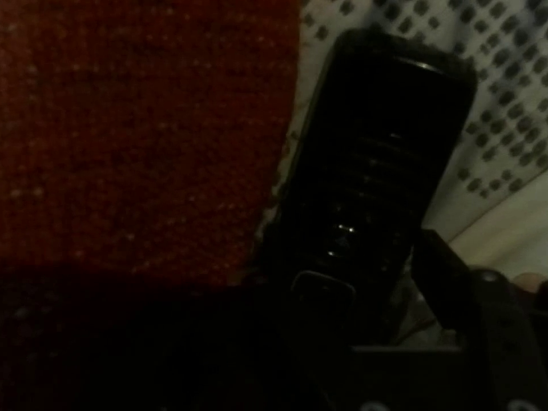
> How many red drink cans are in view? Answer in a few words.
None are in view.
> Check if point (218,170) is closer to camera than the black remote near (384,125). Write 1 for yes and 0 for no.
1
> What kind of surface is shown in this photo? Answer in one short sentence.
It is dimly lit fabric, partly reddish and partly pale with dark spots.
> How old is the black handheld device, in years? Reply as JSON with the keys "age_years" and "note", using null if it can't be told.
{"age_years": null, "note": "The photo can't show how old the device is."}
